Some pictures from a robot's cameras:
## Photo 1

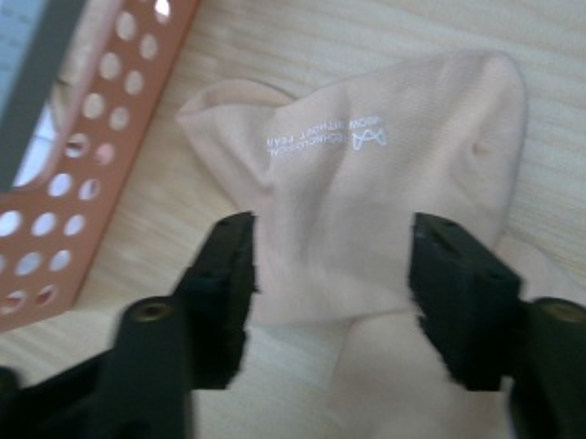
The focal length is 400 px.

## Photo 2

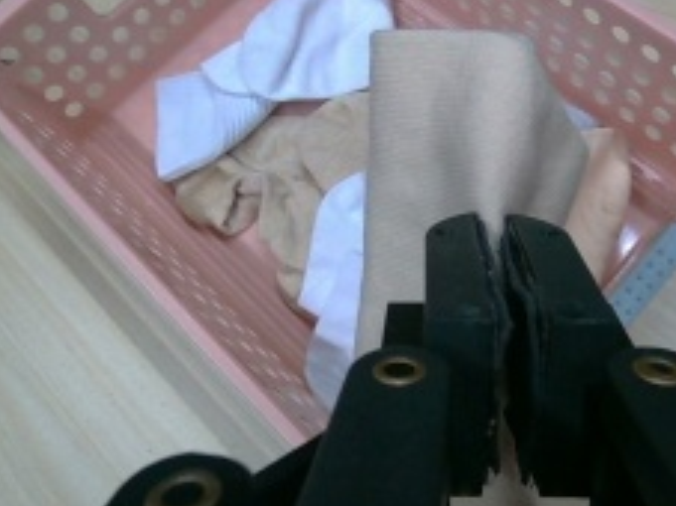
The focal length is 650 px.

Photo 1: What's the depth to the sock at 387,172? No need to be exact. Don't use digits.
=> fourteen centimetres
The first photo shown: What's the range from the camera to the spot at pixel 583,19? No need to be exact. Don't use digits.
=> fifteen centimetres
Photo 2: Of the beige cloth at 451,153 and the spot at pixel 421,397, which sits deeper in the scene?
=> the beige cloth at 451,153
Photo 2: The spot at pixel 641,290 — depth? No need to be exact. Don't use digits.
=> twenty-one centimetres
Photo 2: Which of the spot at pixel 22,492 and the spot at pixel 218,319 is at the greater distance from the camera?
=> the spot at pixel 22,492
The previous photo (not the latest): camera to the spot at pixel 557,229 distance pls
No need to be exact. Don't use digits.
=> fourteen centimetres
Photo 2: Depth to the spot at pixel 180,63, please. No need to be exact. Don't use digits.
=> thirty-eight centimetres
